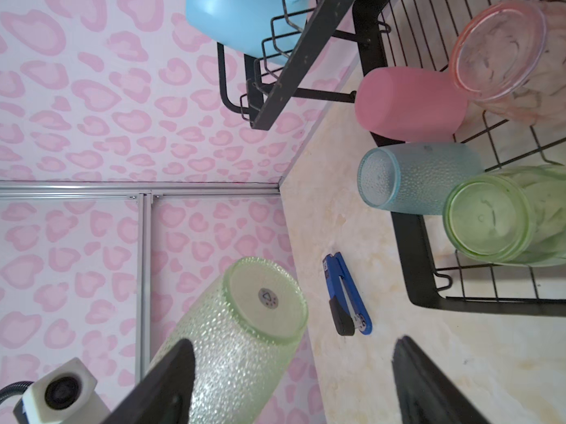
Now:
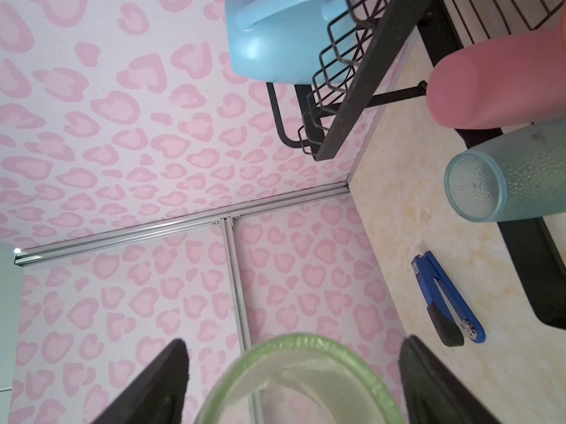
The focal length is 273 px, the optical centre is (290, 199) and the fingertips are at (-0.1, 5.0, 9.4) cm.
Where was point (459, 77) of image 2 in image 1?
[381, 88]
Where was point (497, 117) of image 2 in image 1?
[404, 129]
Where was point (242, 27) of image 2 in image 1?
out of view
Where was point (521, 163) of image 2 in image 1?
[413, 162]
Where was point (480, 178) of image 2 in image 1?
[383, 171]
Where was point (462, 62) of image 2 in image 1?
[385, 77]
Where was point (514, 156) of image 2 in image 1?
[409, 157]
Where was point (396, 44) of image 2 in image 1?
[334, 18]
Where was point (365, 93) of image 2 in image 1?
[305, 61]
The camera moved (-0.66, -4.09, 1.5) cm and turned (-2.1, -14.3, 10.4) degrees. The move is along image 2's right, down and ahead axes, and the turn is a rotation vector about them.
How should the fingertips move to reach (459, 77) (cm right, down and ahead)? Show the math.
In image 1: (381, 88)
Lens distortion: small
Without the rotation = (381, 88) rotated by (2.1, 14.3, -10.4) degrees = (441, 39)
Shift in y = 39 - 77 = -38 px
Pixels from centre = 39 - 199 = -160 px
Depth = (focal length * move down - pixels from centre * move ahead) / shift = (273 * (-4.09) - (-160) * 1.5) / (-38) = (-1116.57 - (-240)) / (-38) = -876.57 / (-38) = 23.1 cm
Right of the camera ~ 14.3 cm
Down from the camera ~ -9.7 cm
From the fingertips = (right, down, depth) - fingertips = (14.3, -9.7, 23.1) - (-0.1, 5.0, 9.4) = (14.4, -14.7, 13.7) cm
Would the fingertips close on that exact spot? no
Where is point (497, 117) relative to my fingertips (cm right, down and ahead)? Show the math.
In image 1: (404, 129)
Lens distortion: small
Without the rotation = (404, 129) rotated by (2.1, 14.3, -10.4) degrees = (478, 77)
Shift in y = 77 - 117 = -40 px
Pixels from centre = 77 - 199 = -122 px
Depth = (focal length * move down - pixels from centre * move ahead) / shift = (273 * (-4.09) - (-122) * 1.5) / (-40) = (-1116.57 - (-183)) / (-40) = -933.57 / (-40) = 23.3 cm
Right of the camera ~ 17.7 cm
Down from the camera ~ -6.6 cm
From the fingertips = (right, down, depth) - fingertips = (17.7, -6.6, 23.3) - (-0.1, 5.0, 9.4) = (17.8, -11.6, 13.9) cm
Would the fingertips close on that exact spot? no
